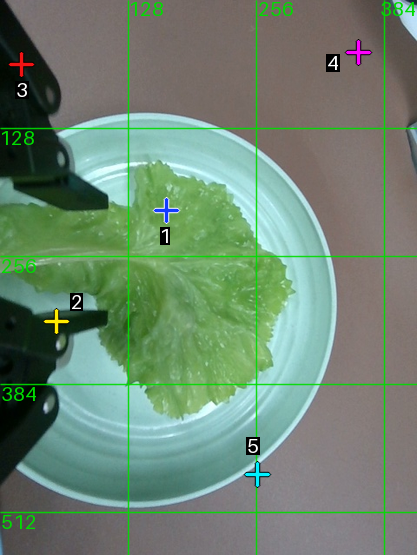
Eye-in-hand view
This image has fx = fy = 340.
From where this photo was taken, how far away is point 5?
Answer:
214 mm
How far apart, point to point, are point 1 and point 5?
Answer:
174 mm
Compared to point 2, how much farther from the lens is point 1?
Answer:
63 mm
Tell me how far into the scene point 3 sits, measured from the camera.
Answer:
94 mm
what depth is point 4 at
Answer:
236 mm
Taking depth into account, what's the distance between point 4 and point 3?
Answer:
234 mm
